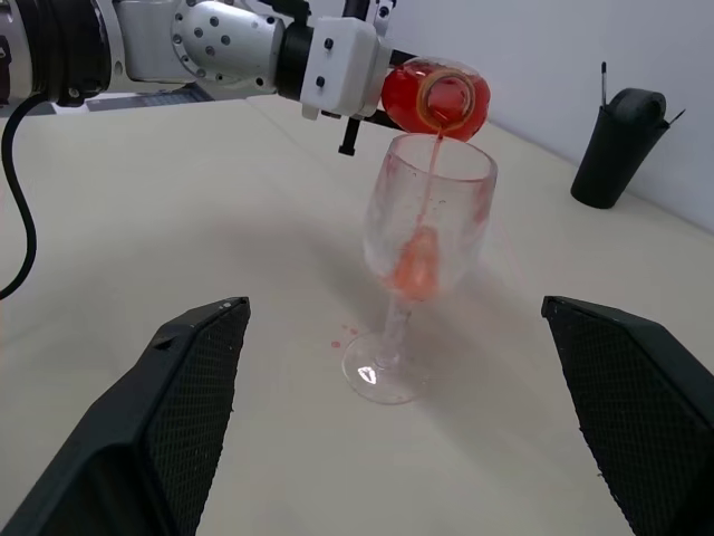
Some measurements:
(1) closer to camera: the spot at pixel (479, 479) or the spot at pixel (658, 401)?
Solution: It's the spot at pixel (658, 401).
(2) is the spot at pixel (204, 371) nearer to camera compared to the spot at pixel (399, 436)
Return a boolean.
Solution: True
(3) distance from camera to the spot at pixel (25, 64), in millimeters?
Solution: Depth: 230 millimeters.
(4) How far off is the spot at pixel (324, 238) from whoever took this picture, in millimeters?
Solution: 458 millimeters from the camera.
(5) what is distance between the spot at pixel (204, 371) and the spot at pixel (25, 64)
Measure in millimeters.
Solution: ~248 millimeters
